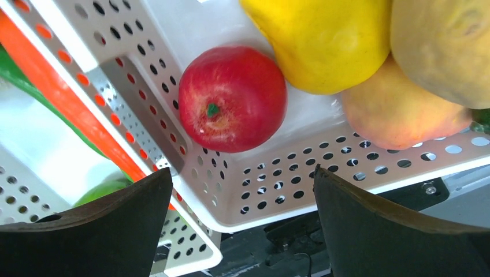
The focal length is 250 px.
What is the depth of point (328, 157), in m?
0.21
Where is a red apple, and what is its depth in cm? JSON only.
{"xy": [232, 99], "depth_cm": 14.7}
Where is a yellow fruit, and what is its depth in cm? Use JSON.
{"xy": [323, 40], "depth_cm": 12.7}
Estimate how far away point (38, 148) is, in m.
0.26
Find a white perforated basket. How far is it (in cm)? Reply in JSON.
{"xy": [277, 173], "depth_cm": 21.9}
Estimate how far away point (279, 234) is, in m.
0.32
